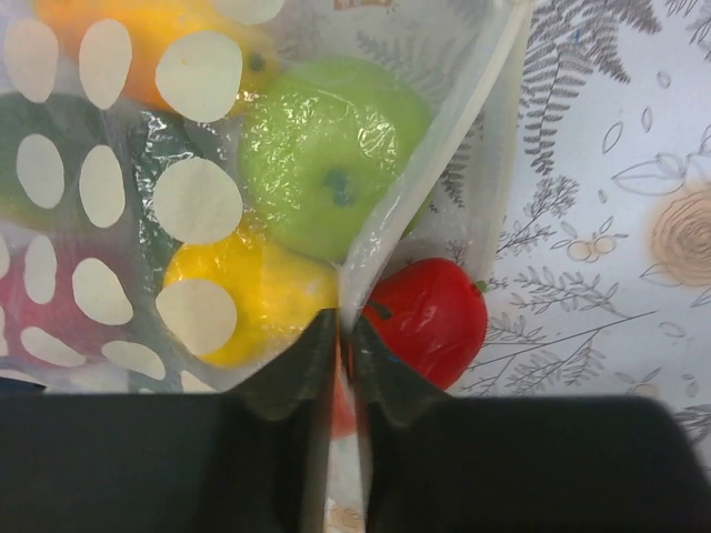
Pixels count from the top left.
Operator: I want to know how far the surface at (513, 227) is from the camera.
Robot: 20.2 centimetres.
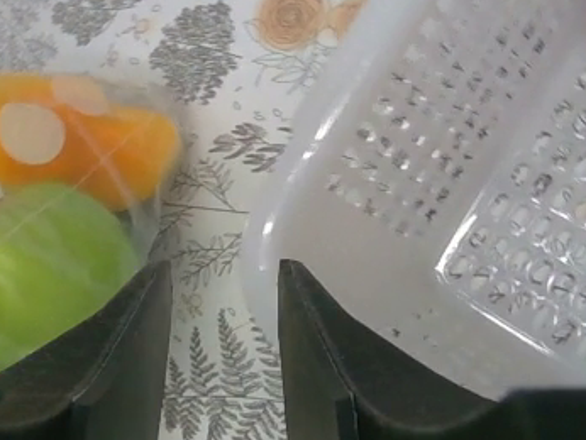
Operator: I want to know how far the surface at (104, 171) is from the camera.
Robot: 28.5 centimetres.
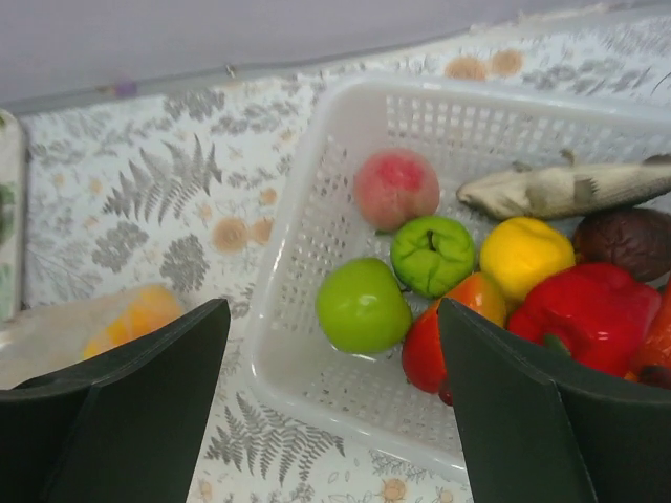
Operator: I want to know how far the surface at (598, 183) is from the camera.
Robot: 28.8 centimetres.
